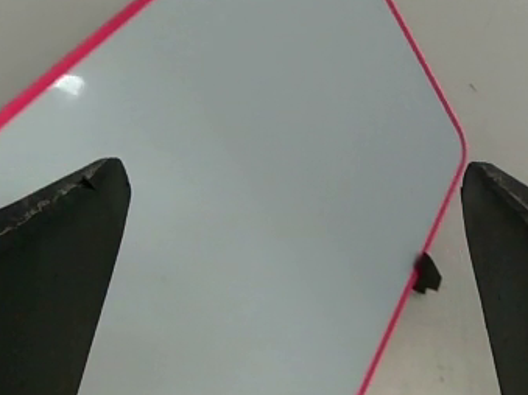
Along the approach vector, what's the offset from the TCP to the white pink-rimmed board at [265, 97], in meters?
Approx. 0.153 m.
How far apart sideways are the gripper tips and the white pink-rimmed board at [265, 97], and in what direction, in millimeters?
Left: 24 mm.
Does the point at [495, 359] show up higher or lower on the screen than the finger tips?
Lower.
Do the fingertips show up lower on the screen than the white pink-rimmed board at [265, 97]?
Yes.
